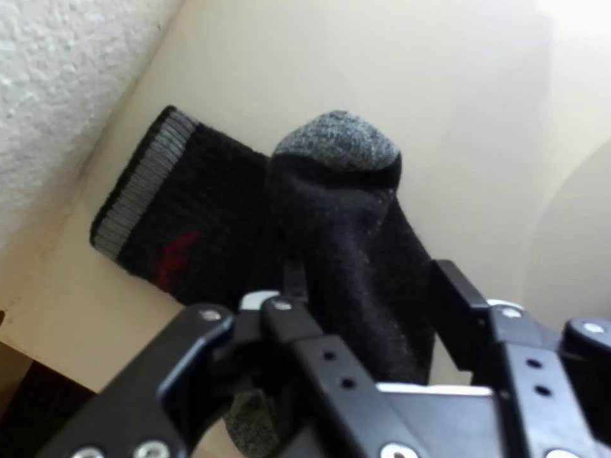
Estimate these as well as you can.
Prompt: Estimate the true distance between the surface at (357,41) and the surface at (152,394).
Response: 18.4cm

Prompt: Camera distance of the surface at (152,394)?
Response: 8.9cm

Prompt: How far away does the surface at (237,175) sit from the point where this was shot?
Response: 20.7cm

Prompt: Guess how far the surface at (234,317) is from the lens.
Response: 12.7cm

Prompt: distance the surface at (193,259) and the surface at (369,55)
Response: 12.3cm

Prompt: How far away does the surface at (357,41) sit from the point where this was shot?
Response: 21.8cm

